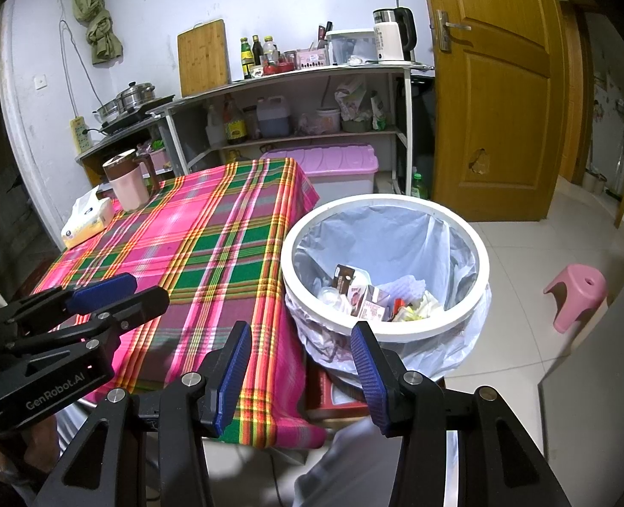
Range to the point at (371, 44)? 84.7 centimeters
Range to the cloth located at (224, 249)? 33.6 centimeters
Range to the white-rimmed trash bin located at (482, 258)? 24.9 centimeters
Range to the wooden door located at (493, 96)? 75.3 centimeters
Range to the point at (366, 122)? 113.7 centimeters
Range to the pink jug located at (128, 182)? 46.7 centimeters
